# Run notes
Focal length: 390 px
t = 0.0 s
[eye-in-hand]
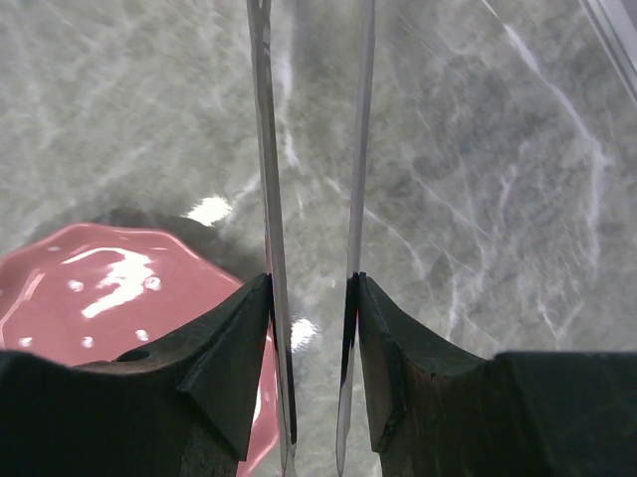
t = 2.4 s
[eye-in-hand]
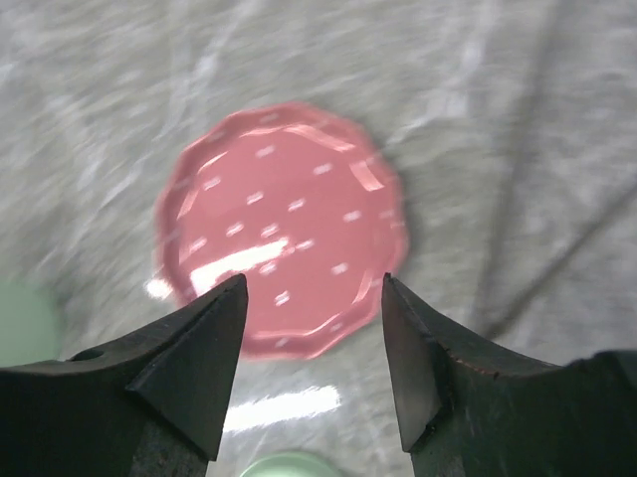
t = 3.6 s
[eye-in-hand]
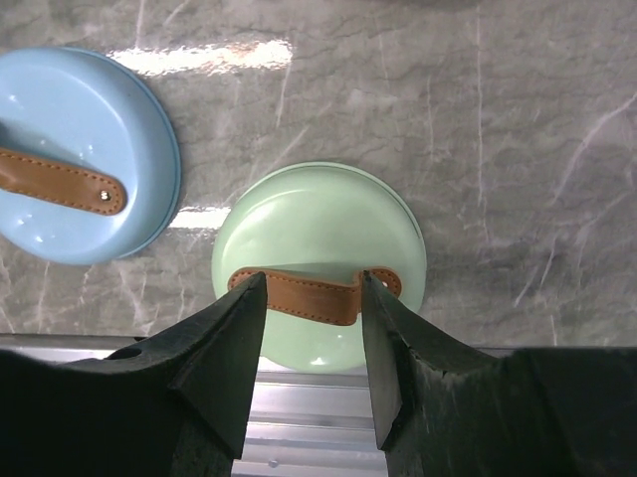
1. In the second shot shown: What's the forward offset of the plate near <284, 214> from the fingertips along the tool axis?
12.9 centimetres.
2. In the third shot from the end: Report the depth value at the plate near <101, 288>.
23.6 centimetres.
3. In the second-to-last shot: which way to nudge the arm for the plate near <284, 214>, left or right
Left.
